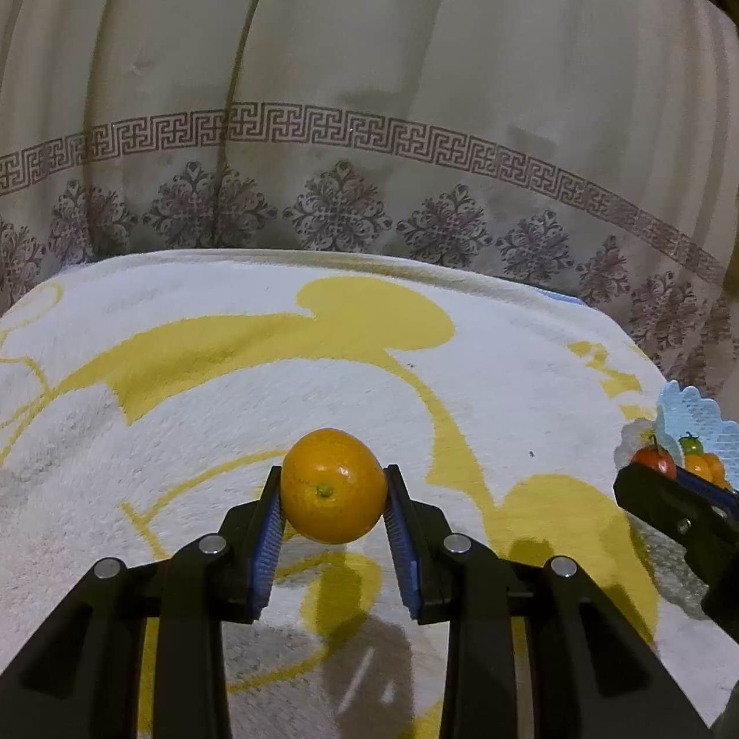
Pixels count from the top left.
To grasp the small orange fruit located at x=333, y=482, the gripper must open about 1.2 inches.
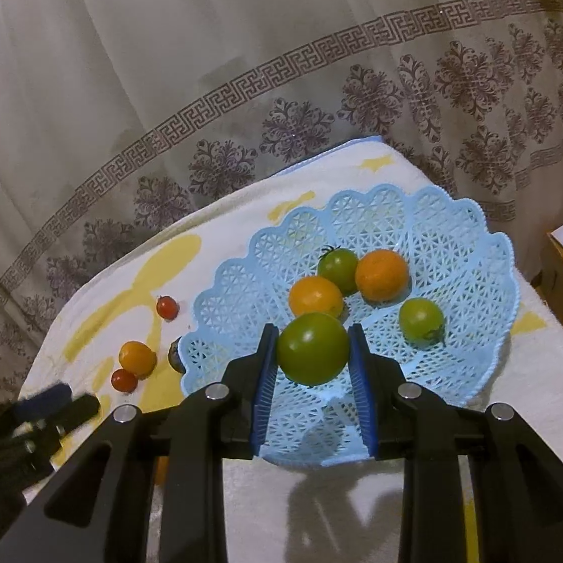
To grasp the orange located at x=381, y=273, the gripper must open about 1.5 inches.
